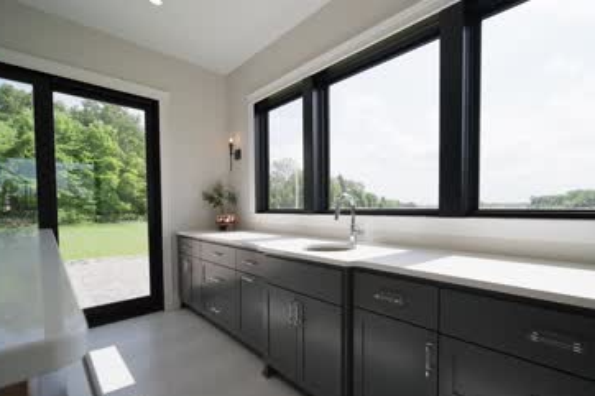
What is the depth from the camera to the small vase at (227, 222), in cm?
330.9
